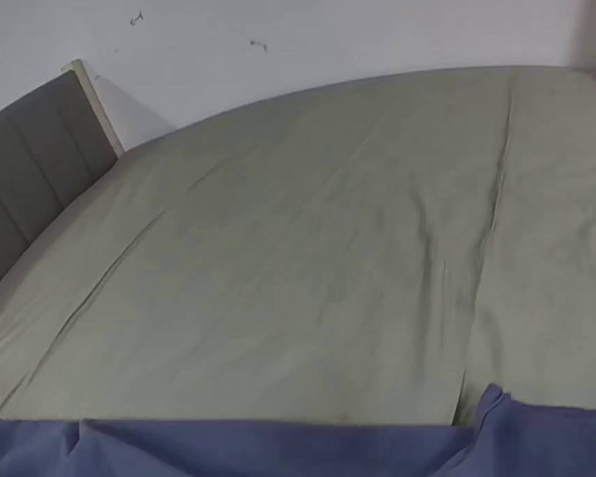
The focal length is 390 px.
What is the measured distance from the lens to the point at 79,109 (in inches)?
44.71

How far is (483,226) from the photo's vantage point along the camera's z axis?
1.124 feet

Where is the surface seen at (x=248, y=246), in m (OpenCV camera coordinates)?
(-0.055, 0.007, 0.442)

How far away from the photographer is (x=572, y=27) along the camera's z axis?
78.1 centimetres

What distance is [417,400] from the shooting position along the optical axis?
0.721ft

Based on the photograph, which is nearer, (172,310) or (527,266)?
(527,266)

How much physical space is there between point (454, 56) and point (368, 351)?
3.082ft

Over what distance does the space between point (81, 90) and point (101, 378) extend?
1144mm

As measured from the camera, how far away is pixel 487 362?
225 millimetres

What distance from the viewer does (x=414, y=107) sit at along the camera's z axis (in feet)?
2.29

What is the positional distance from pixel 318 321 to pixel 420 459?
14.8cm

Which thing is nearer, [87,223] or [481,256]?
[481,256]

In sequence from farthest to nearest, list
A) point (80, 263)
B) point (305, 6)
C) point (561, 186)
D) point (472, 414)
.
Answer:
1. point (305, 6)
2. point (80, 263)
3. point (561, 186)
4. point (472, 414)

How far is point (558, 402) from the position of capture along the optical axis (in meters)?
0.18

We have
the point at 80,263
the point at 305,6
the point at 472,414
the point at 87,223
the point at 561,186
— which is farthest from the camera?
the point at 305,6

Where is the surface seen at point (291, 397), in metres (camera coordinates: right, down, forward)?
(-0.007, 0.109, 0.256)

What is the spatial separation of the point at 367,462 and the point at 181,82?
1.21 metres

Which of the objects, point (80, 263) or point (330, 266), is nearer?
point (330, 266)

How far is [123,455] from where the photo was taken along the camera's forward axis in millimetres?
241

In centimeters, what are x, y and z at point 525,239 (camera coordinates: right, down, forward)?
(19.9, -0.8, 31.2)

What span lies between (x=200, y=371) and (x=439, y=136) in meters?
0.46

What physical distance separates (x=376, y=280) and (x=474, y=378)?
127mm

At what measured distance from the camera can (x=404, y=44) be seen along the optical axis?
3.118 feet
